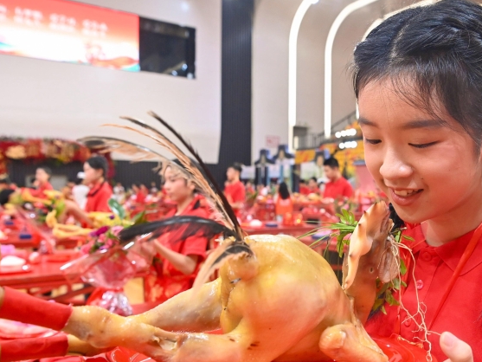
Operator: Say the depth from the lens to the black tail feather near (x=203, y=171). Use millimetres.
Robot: About 630 mm.
